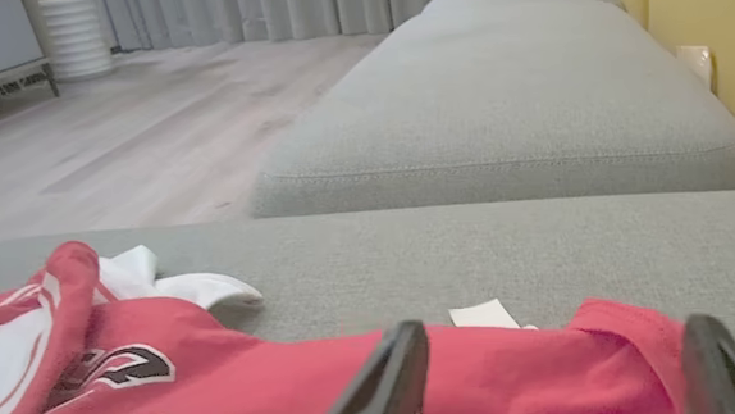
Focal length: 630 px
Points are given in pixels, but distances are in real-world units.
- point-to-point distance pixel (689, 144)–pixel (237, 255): 45.9 cm
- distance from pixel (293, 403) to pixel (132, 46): 432.9 cm
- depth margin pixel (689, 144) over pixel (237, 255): 19.3 cm
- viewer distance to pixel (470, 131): 68.3 cm
